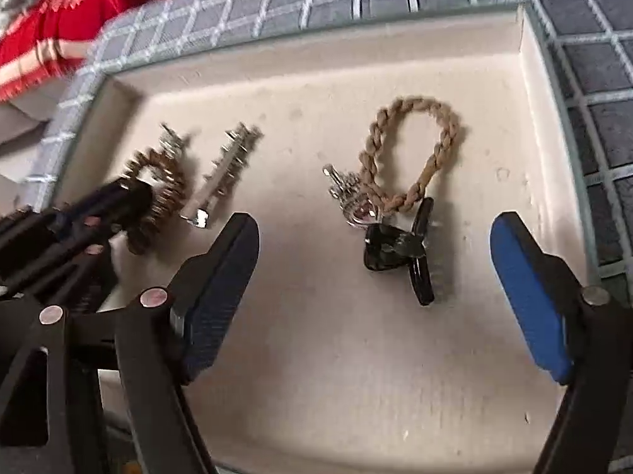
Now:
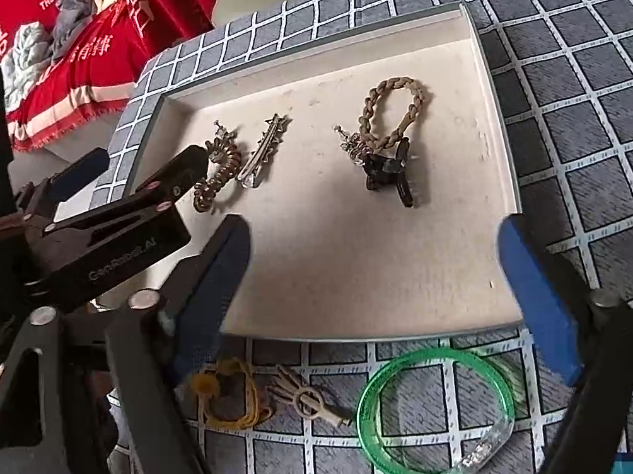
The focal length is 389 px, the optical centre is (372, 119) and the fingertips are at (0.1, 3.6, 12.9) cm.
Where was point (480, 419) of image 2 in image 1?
out of view
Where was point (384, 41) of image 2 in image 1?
[404, 39]
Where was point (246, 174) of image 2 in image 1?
[194, 207]
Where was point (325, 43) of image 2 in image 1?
[322, 31]
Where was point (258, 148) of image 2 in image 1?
[214, 171]
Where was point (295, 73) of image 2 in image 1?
[274, 66]
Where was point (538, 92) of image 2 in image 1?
[608, 147]
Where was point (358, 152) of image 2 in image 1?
[354, 205]
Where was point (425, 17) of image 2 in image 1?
[464, 16]
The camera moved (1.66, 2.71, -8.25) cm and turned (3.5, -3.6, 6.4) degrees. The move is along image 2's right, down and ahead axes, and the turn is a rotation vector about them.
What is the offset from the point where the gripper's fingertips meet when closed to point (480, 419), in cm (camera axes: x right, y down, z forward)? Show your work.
In image 1: out of view, so can't triangulate
Estimated depth ≈ 13.7 cm
Right of the camera ≈ 5.1 cm
Down from the camera ≈ 14.2 cm
Offset = (right, down, depth) - fingertips = (5.1, 14.2, 13.7) - (0.1, 3.6, 12.9) = (5.0, 10.6, 0.8) cm
Between the fingers? no
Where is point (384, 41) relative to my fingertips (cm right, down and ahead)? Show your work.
In image 1: (404, 39)
Lens distortion: small
Without the rotation = (404, 39) rotated by (-3.5, 3.6, -6.4) degrees = (420, 59)
Shift in x = 420 - 384 = 36 px
Pixels from centre = 420 - 372 = 48 px
Depth = (focal length × move right - pixels from centre × move ahead) / shift = (389 × 1.66 - 48 × (-8.25)) / 36 = (645.74 - (-396)) / 36 = 1041.74 / 36 = 28.9 cm
Right of the camera = (x - centre x) × depth / focal length = (384 - 372) × 28.9 / 389 = 0.9 cm
Down from the camera = (y - centre y) × depth / focal length = (41 - 119) × 28.9 / 389 = -5.8 cm
Offset = (right, down, depth) - fingertips = (0.9, -5.8, 28.9) - (0.1, 3.6, 12.9) = (0.8, -9.4, 16.0) cm
Between the fingers? no
